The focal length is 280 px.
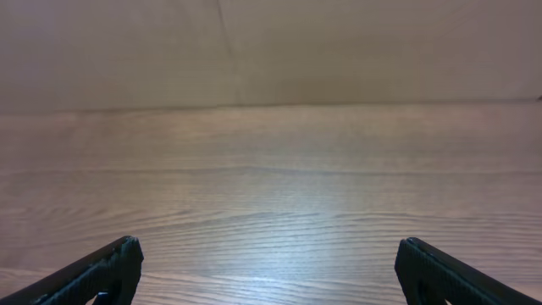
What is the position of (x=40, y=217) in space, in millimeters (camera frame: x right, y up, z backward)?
(-488, -142, -581)

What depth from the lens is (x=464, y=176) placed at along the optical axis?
1.675 ft

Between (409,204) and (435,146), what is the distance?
136mm

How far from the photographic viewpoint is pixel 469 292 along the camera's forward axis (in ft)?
0.203

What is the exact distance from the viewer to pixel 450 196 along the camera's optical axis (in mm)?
499

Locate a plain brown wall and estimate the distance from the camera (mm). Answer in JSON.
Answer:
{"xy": [271, 51], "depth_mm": 511}

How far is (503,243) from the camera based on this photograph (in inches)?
18.06

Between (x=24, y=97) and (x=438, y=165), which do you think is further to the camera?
(x=24, y=97)

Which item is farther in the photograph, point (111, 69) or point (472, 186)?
point (111, 69)

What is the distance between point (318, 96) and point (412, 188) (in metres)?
0.271

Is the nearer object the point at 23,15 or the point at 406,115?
the point at 23,15

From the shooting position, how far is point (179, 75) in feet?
1.875

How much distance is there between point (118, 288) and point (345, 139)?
532 millimetres

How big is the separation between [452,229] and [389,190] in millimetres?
121

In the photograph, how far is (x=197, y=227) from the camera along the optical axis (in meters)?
0.533

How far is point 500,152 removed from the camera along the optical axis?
0.521m

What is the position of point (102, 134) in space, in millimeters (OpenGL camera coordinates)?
(-397, 40, -651)

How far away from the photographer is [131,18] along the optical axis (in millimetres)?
444
